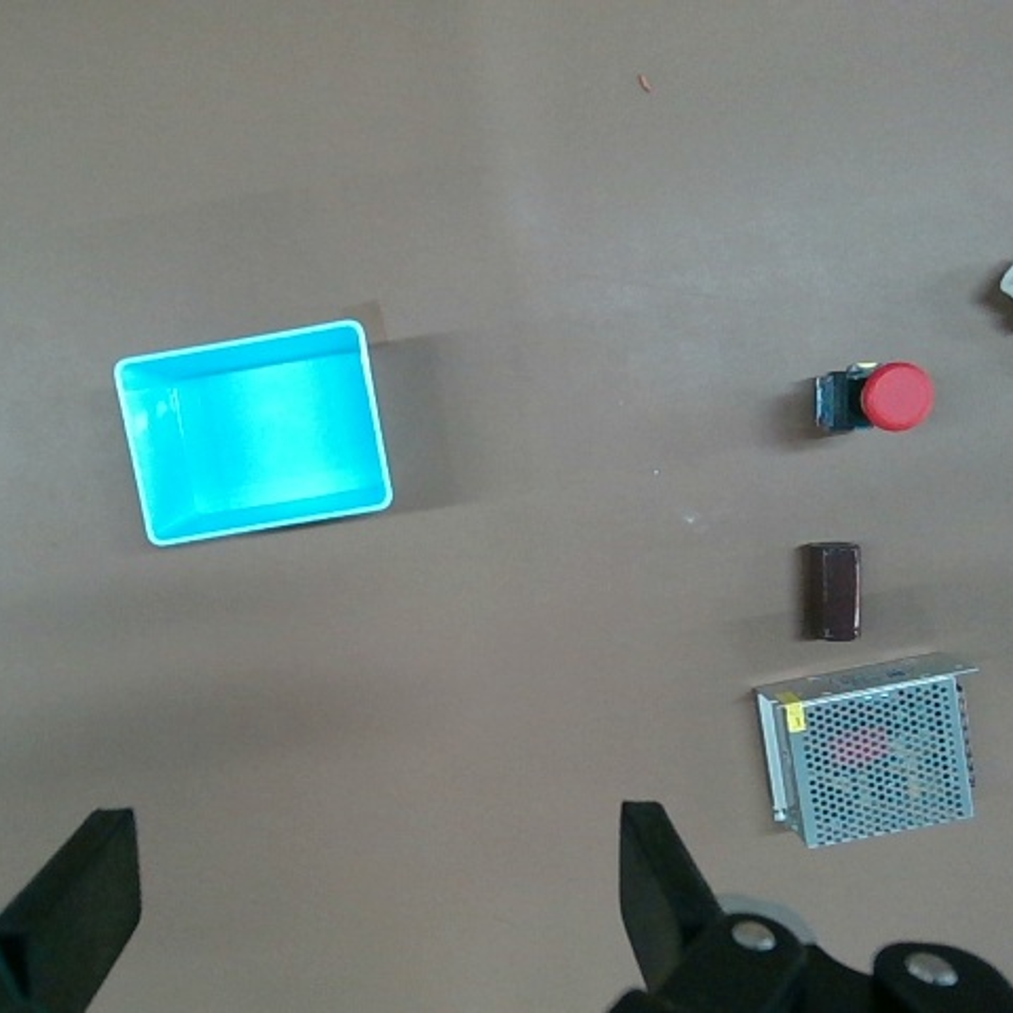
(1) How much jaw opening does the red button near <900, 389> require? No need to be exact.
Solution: Around 4 centimeters, I'd say.
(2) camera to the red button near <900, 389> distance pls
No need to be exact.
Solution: Approximately 45 centimeters.
